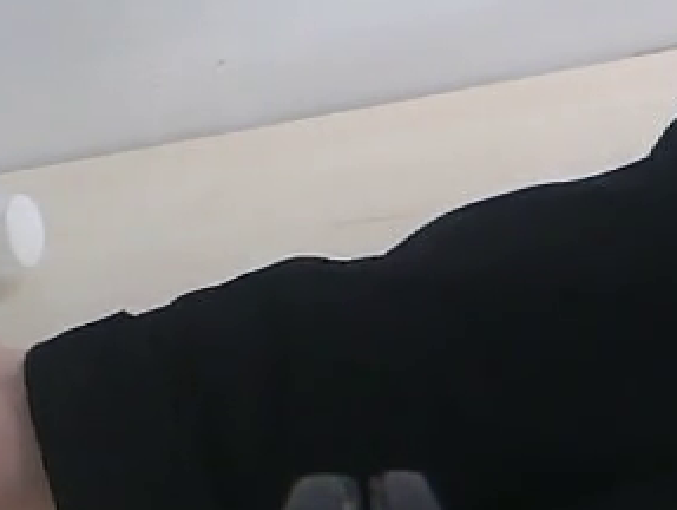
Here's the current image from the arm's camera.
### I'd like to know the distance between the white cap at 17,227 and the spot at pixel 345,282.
approximately 288 mm

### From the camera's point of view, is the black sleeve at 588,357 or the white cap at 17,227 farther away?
the white cap

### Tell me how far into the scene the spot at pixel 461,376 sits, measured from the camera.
approximately 301 mm

